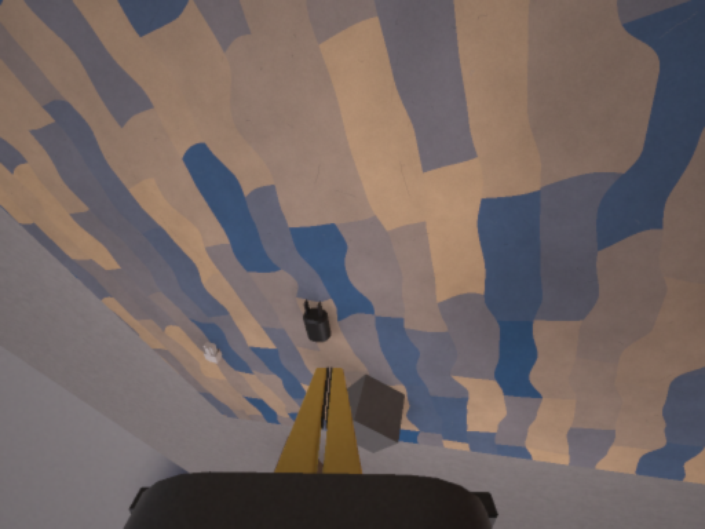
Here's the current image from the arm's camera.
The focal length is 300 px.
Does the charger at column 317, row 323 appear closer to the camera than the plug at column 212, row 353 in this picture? yep
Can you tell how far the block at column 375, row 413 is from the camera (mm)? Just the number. 313
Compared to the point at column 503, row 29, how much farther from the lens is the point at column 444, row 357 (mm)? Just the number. 152
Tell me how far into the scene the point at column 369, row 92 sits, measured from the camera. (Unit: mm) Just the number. 161
